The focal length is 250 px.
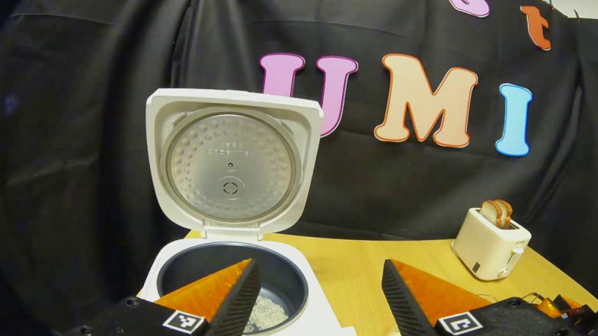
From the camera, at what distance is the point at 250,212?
1.165 ft

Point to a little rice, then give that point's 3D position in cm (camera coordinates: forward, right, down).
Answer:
(267, 312), at (31.9, -5.5, 25.7)

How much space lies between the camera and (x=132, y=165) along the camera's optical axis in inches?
22.48

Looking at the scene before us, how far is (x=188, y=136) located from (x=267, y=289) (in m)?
0.298

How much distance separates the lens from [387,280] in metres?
0.128

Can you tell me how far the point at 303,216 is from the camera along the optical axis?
0.761 meters

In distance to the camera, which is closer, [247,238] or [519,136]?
[247,238]

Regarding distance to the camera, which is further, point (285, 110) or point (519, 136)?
point (519, 136)

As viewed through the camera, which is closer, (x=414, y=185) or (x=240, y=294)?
(x=240, y=294)

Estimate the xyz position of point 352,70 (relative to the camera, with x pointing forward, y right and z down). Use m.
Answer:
(0.621, 0.145, -0.311)

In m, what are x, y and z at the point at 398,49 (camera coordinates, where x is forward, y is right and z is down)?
(0.577, 0.275, -0.383)

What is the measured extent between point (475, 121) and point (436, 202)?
1.055 ft

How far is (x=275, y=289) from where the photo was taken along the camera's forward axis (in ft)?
1.159

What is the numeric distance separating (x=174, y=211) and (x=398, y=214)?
2.125ft

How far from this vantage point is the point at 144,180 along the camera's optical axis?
61.5 centimetres

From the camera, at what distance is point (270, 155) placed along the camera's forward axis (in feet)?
1.033

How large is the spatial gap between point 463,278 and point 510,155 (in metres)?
0.502

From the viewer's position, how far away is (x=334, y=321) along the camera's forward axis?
0.712 feet
